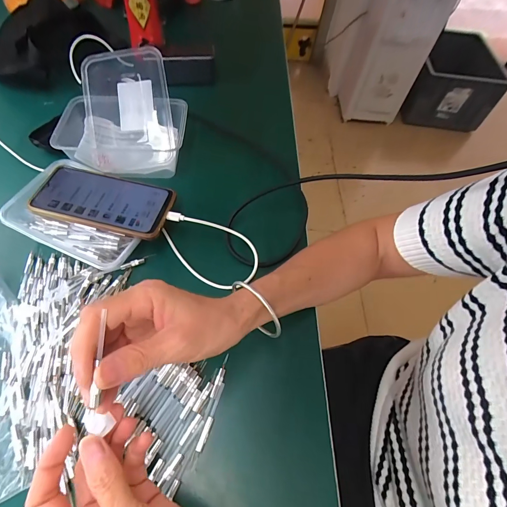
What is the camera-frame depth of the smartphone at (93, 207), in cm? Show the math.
Edge pixels: (38, 187), (166, 216)
Actual size across the line of sight: about 16.0 cm
Size in the image = sqrt((166 - 38)^2 + (216 - 187)^2) = 131 px
Focal length: about 310 px
Depth = focal length * actual size / size in the image = 310 * 16.0 / 131 = 37.9 cm
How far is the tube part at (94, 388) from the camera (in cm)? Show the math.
Edge pixels: (102, 310), (93, 409)
Actual size across the line of sight: about 6.3 cm
Size in the image = sqrt((102 - 93)^2 + (409 - 310)^2) = 99 px
Depth = focal length * actual size / size in the image = 310 * 6.3 / 99 = 19.7 cm
